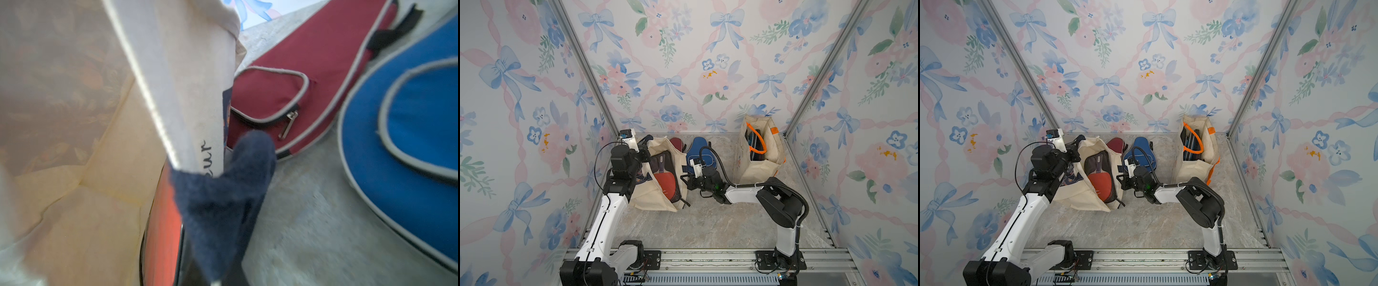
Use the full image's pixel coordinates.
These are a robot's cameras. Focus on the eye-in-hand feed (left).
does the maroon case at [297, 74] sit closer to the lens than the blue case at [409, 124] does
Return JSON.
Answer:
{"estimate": false}
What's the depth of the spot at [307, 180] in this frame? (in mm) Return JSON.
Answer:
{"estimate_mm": 161}
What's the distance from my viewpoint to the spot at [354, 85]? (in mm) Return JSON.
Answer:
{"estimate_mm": 152}
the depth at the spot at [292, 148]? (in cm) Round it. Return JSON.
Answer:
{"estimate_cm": 15}
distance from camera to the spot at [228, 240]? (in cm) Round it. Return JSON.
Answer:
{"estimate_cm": 7}
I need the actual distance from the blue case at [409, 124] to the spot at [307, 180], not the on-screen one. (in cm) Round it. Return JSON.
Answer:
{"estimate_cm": 8}
